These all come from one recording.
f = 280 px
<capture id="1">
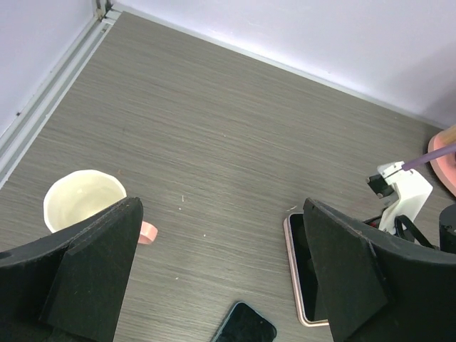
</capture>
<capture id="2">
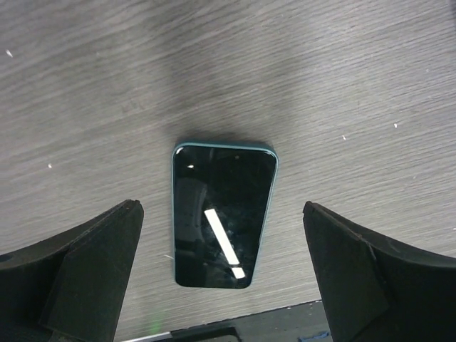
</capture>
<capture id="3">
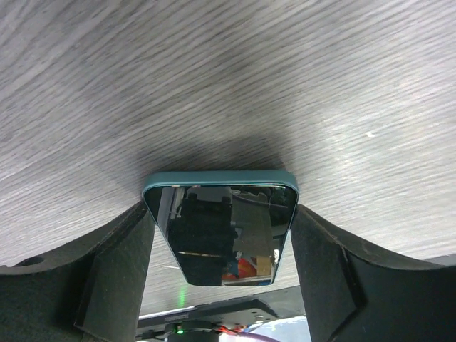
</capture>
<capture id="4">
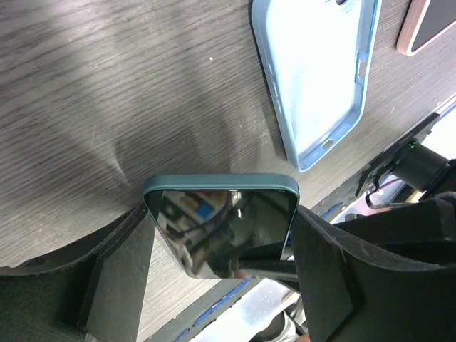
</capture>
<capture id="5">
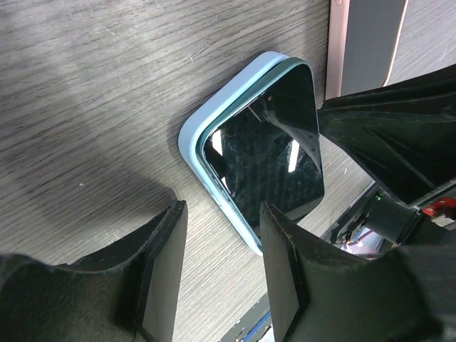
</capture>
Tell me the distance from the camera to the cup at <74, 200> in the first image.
The cup at <74, 200> in the first image lies at roughly 29.6 centimeters from the camera.
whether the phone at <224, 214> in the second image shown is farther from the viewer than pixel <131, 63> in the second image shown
yes
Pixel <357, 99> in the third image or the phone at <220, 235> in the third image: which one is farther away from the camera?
When pixel <357, 99> in the third image and the phone at <220, 235> in the third image are compared by camera distance, the farther is the phone at <220, 235> in the third image.
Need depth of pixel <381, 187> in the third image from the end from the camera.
From the lens, pixel <381, 187> in the third image from the end is about 14.5 centimeters away.
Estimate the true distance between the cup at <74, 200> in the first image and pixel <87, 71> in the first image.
The 3D distance between the cup at <74, 200> in the first image and pixel <87, 71> in the first image comes to 31.0 centimeters.
